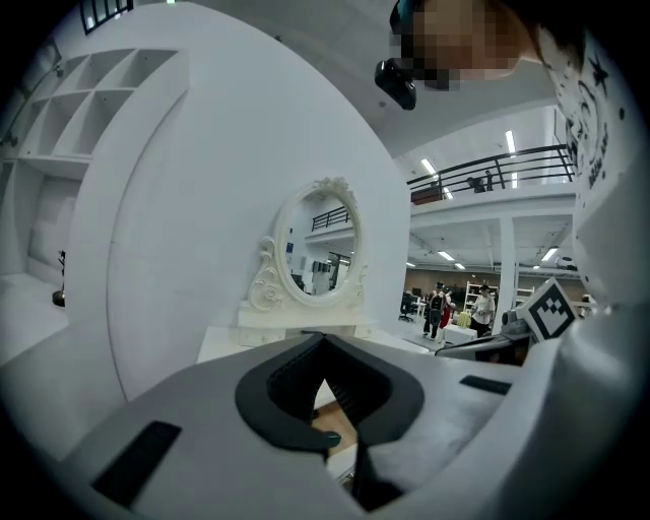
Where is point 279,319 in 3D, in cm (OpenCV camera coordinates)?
(-18.5, 24.8, 60.7)

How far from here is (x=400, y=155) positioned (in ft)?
14.013

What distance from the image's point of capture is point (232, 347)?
0.449 metres

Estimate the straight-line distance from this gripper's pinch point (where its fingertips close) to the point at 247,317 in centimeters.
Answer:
55.7

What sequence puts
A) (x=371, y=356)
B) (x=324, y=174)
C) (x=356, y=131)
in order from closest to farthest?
1. (x=371, y=356)
2. (x=324, y=174)
3. (x=356, y=131)

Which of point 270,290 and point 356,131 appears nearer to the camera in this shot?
point 270,290

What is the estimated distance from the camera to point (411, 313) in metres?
5.160

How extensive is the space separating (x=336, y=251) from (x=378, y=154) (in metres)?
0.920

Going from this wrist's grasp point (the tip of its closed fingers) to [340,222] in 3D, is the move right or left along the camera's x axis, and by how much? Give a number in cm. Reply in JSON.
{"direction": "right", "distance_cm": 9.1}

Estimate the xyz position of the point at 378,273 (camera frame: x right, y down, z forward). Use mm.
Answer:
(386, 95, 1056)

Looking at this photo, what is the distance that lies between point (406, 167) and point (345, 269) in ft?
19.295

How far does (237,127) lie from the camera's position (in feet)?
1.817

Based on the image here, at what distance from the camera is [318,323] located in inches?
25.44

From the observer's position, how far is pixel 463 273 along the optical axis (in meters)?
5.175

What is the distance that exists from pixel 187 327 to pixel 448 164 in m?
6.745

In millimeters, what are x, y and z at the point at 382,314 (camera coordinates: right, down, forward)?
(448, 415, 1103)

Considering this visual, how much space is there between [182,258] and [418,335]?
192.65 inches

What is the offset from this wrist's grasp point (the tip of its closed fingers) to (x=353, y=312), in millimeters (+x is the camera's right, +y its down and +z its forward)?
(172, 259, 777)

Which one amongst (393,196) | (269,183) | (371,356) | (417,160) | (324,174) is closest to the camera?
(371,356)

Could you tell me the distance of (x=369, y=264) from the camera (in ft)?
3.288

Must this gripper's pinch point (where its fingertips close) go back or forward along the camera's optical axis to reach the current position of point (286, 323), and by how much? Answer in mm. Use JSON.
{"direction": "forward", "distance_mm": 471}

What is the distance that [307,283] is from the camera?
0.769 metres

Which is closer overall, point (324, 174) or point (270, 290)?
point (270, 290)

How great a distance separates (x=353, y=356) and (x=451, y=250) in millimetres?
6012

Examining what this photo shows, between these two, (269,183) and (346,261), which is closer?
(269,183)

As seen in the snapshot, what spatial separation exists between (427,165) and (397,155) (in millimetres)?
1173

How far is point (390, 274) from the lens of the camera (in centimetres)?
114.2
